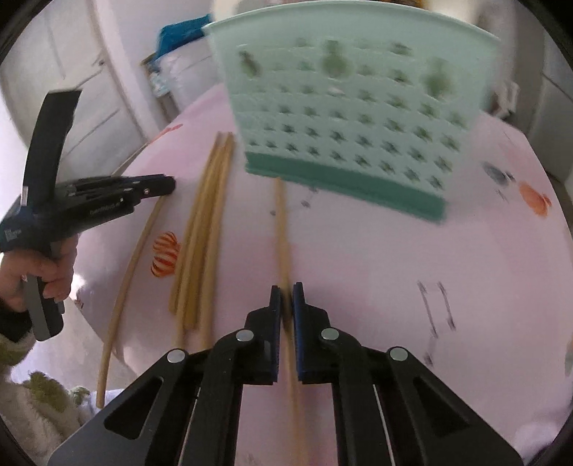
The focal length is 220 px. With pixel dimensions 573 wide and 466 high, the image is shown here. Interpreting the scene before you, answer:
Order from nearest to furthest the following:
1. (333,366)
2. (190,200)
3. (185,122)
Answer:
(333,366) → (190,200) → (185,122)

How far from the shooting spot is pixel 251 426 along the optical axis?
86 mm

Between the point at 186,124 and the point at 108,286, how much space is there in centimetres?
30.3

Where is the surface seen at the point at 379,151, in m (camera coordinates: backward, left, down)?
(-0.138, -0.064, -0.056)

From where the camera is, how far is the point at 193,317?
13.0 cm

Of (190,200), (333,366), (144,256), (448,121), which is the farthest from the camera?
(190,200)

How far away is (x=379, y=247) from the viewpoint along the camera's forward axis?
0.475 ft

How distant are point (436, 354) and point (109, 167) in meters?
2.02

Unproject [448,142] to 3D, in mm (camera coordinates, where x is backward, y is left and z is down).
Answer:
(-105, -103, -58)

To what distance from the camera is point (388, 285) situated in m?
0.13

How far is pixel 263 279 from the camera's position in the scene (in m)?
0.14

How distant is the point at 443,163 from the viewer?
0.389 ft

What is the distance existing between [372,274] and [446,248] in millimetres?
66

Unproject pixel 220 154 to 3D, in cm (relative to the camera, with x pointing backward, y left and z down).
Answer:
(-23.7, 7.5, -9.1)

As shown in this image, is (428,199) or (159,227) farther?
(159,227)

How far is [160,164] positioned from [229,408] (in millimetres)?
303

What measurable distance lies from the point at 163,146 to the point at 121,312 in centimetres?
26.3

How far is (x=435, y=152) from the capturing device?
11.6 cm

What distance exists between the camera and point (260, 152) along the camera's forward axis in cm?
18.4

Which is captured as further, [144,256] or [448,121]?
[144,256]

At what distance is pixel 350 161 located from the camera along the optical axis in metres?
0.15

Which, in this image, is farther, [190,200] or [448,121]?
[190,200]

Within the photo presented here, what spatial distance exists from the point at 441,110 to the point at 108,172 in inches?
78.47
